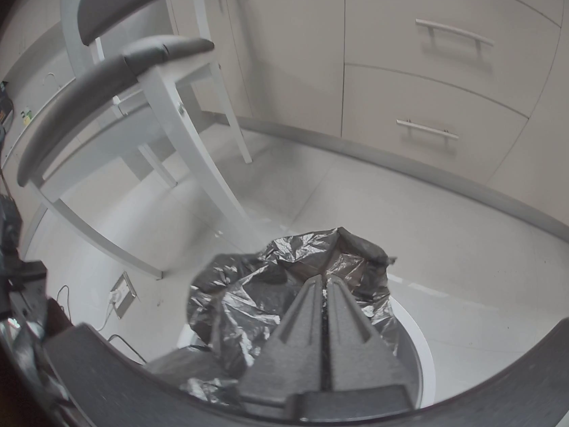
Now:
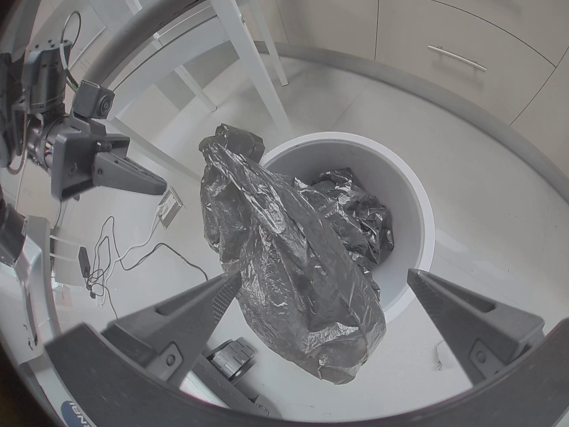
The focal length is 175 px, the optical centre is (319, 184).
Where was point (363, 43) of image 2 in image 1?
[328, 120]
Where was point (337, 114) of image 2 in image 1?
[304, 196]
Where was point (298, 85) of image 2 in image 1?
[263, 164]
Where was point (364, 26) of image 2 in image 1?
[329, 103]
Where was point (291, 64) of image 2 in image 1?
[257, 139]
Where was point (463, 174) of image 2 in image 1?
[445, 247]
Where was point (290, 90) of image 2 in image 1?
[254, 168]
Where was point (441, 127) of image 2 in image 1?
[415, 199]
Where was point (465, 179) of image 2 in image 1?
[448, 251]
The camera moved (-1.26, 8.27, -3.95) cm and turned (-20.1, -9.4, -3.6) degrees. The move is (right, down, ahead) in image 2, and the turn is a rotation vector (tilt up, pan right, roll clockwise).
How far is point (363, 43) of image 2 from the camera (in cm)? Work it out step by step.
Same point in image 1: (328, 120)
Lens distortion: too large to triangulate
Depth ≈ 44.0 cm
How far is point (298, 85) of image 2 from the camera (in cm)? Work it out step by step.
Same point in image 1: (263, 164)
Lens distortion: too large to triangulate
Depth ≈ 63.7 cm
